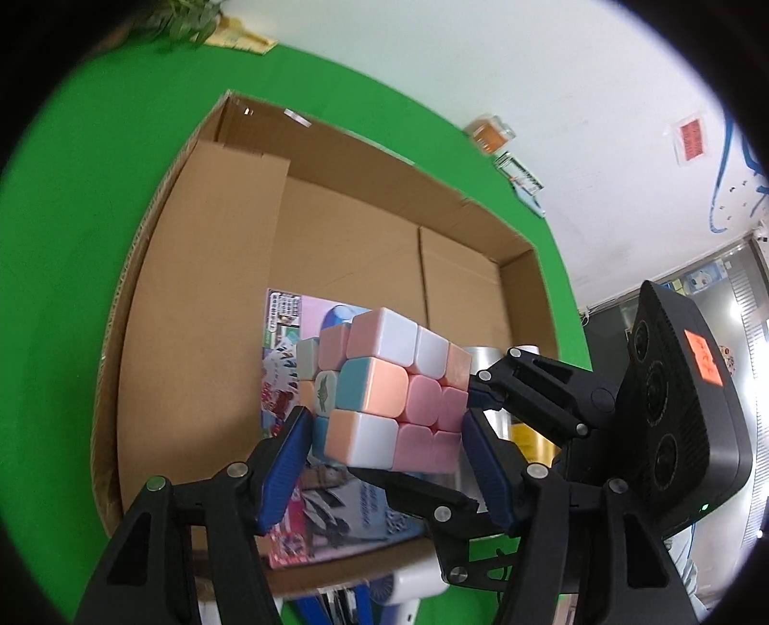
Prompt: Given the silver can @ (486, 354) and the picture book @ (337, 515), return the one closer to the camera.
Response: The picture book is nearer.

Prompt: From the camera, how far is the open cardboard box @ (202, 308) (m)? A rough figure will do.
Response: It's about 0.13 m away.

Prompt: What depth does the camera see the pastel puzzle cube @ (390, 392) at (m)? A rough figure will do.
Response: It's roughly 0.10 m from the lens.

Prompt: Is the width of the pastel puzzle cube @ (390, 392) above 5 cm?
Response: No

